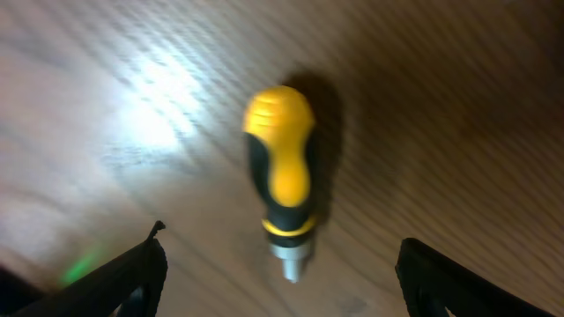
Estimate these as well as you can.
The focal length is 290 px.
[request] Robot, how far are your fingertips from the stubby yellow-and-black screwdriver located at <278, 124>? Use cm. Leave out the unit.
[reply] 5
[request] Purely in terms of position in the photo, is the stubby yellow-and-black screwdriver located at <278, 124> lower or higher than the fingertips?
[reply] higher
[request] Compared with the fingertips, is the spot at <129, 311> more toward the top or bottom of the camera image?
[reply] bottom
